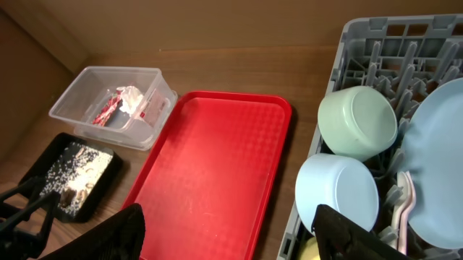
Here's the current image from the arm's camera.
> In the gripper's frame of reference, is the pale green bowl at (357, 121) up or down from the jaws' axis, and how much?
Down 0.050 m
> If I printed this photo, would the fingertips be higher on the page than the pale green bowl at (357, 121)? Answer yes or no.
No
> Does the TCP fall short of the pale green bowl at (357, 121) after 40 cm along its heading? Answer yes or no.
No
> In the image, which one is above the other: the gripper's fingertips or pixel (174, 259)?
The gripper's fingertips
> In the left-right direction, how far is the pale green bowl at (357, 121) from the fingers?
Right 0.172 m
